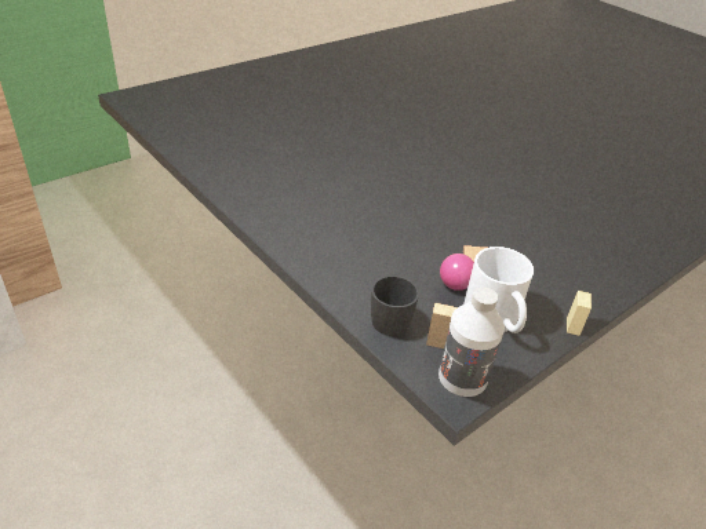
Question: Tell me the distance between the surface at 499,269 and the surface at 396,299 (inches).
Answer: 6.4

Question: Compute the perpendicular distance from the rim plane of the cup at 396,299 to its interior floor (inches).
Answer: 2.1

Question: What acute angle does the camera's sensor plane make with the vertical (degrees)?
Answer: 40

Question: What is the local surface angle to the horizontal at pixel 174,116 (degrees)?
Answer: 0

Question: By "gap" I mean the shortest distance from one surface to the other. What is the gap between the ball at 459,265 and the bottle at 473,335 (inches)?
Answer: 5.0

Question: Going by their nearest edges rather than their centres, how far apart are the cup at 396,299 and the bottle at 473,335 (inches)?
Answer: 2.7

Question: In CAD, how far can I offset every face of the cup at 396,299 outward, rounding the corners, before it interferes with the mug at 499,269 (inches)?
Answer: 3.2

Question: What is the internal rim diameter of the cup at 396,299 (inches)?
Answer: 2.4

